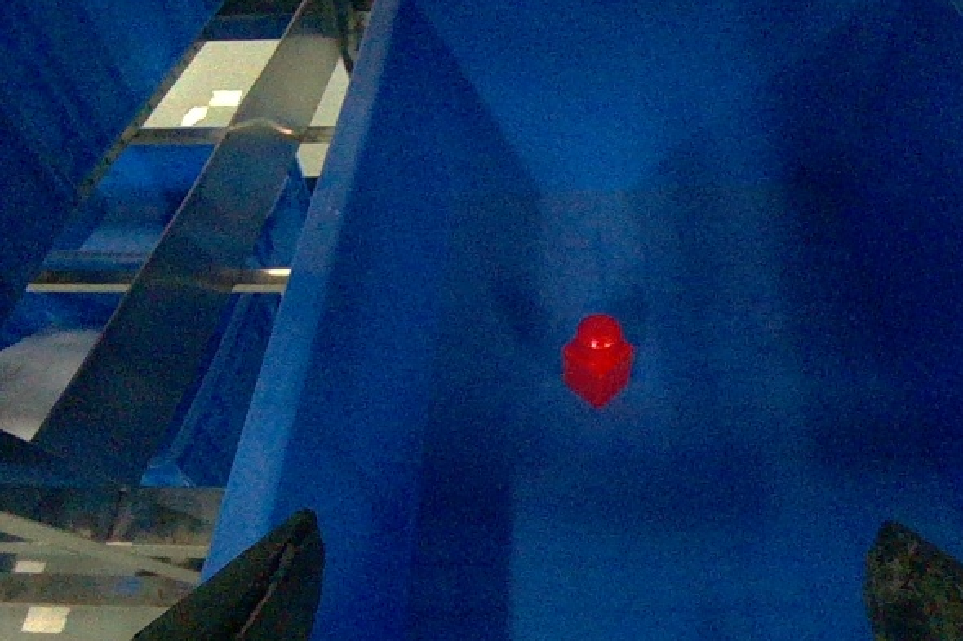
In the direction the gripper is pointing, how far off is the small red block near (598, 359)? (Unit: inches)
10.5

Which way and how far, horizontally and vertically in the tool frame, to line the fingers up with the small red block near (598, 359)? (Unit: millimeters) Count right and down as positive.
24, 110

